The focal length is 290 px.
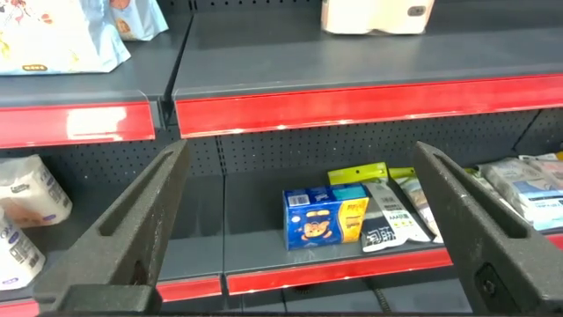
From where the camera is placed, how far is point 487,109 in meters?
0.341

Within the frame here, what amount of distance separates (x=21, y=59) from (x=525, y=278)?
44.4 cm

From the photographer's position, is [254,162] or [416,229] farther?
[254,162]

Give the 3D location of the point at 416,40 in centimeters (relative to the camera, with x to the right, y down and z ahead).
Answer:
(19.9, -18.4, 41.6)

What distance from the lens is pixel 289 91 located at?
303mm

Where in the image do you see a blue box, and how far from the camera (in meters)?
[325, 216], 0.563 meters

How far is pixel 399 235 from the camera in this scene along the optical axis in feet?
2.023

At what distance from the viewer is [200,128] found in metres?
0.303

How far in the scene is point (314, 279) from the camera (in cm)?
61.2

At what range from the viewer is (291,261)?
1.975ft

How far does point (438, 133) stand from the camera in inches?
31.75

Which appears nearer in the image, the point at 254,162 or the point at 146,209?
the point at 146,209

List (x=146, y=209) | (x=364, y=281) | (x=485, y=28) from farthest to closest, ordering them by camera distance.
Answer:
(x=364, y=281) → (x=485, y=28) → (x=146, y=209)

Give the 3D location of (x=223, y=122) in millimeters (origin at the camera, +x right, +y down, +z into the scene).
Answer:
(-63, -45, 304)

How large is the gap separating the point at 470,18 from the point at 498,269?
568 millimetres

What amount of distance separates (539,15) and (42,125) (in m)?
0.766

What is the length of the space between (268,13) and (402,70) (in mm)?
289

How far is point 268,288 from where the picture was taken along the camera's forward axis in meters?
0.604
